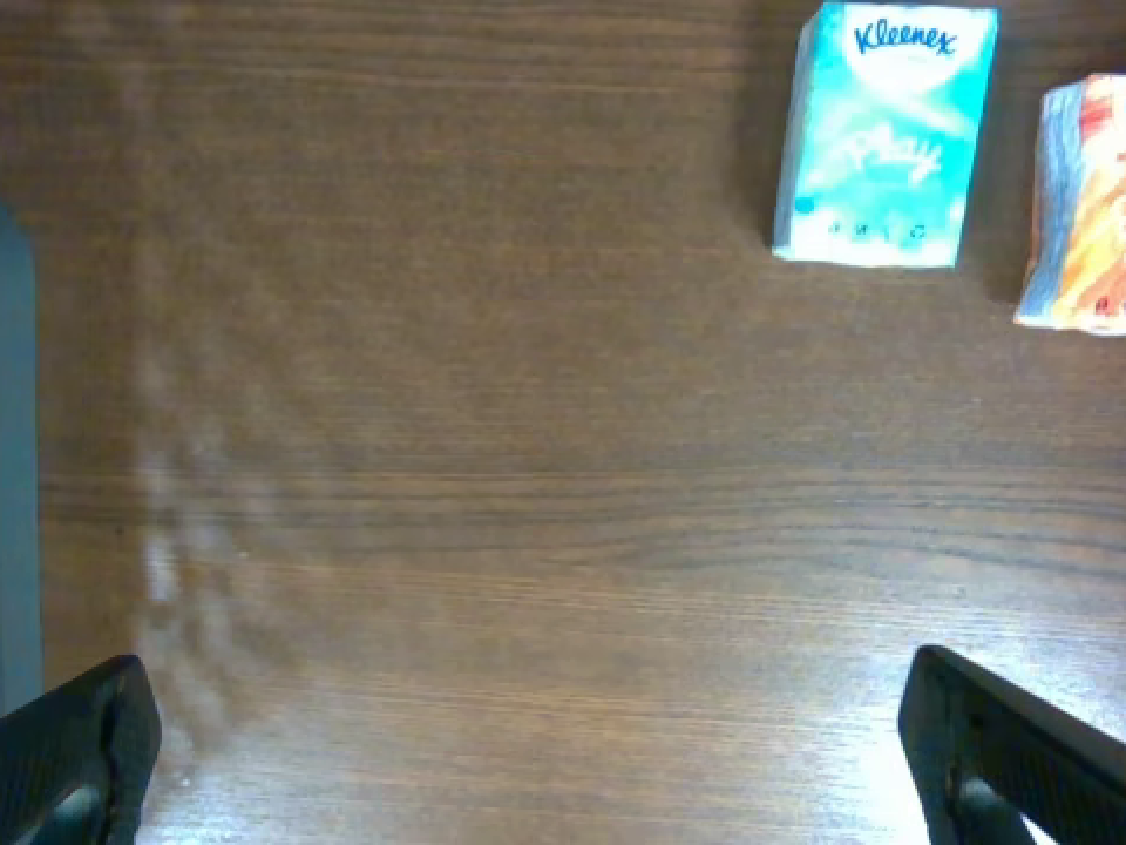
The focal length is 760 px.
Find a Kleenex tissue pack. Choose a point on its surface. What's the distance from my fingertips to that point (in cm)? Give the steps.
Where the fingertips would meet: at (526, 694), depth ≈ 9.5 cm
Kleenex tissue pack: at (894, 59), depth ≈ 22.5 cm
Ahead = object depth − fingertip depth = 22.5 − 9.5 = 13.0 cm
Right of the fingertips ≈ 10.8 cm
Down from the fingertips ≈ -14.2 cm
Distance = √(ahead² + right² + down²) = √(13.0² + 10.8² + (-14.2)²) = 22.1 cm
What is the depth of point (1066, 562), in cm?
27.6
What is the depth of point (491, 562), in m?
0.294
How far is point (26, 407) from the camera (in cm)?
29.4
